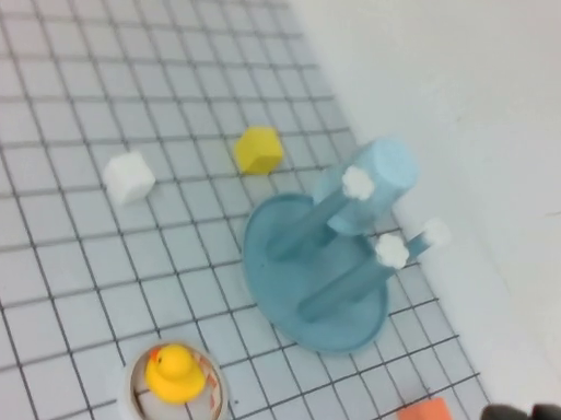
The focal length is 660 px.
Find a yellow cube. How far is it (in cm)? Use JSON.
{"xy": [258, 152], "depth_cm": 69.0}
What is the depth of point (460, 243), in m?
0.768
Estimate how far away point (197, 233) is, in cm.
65.0
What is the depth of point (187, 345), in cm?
57.6
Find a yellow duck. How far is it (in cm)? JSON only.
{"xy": [175, 380], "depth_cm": 53.5}
